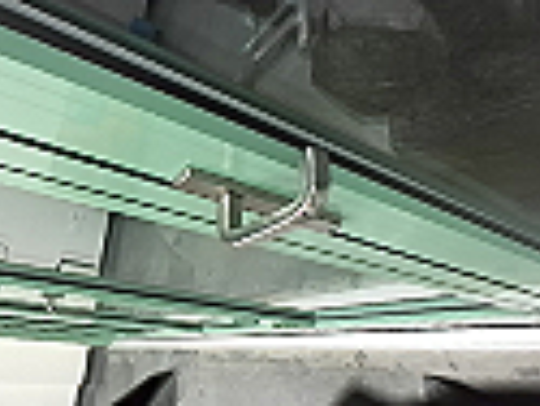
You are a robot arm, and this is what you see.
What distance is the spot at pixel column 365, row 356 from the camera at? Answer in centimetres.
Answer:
roughly 148.3cm
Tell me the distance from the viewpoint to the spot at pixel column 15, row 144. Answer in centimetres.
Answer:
roughly 31.4cm
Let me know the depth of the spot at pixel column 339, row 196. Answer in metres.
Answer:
roughly 0.406m
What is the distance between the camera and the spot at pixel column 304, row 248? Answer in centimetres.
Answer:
roughly 57.7cm
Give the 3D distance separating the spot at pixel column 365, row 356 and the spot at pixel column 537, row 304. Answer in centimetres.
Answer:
roughly 72.4cm
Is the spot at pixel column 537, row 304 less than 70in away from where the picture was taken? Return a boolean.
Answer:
true
